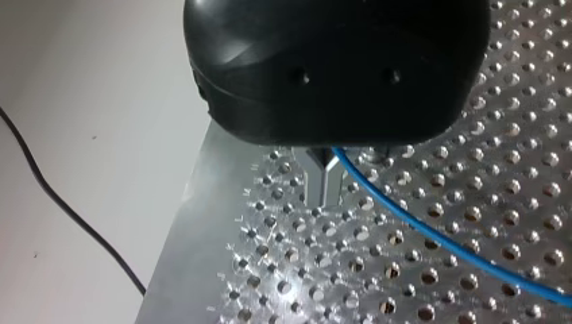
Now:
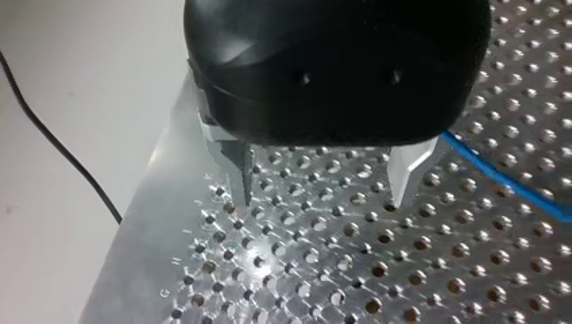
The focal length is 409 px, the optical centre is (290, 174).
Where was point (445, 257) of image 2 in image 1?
out of view
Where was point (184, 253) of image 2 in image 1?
[218, 301]
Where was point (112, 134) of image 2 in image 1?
[140, 158]
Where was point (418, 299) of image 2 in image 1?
out of view
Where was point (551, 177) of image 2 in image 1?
out of view
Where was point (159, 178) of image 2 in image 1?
[190, 221]
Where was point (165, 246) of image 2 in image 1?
[199, 292]
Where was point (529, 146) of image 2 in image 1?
out of view
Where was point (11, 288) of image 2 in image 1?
out of view
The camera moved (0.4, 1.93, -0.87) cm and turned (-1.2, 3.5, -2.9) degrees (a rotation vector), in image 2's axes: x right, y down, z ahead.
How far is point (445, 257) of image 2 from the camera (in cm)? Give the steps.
Match in image 1: out of view, so can't triangulate
Estimated depth ≈ 22.9 cm
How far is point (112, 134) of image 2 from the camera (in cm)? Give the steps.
Match in image 1: (140, 158)
Lens distortion: small
With the camera's turn undone = (140, 158) rotated by (1.2, -3.5, 2.9) degrees = (112, 140)
Parallax in y = 140 - 134 = 6 px, too small to triangulate
Estimated depth ≈ 119.5 cm
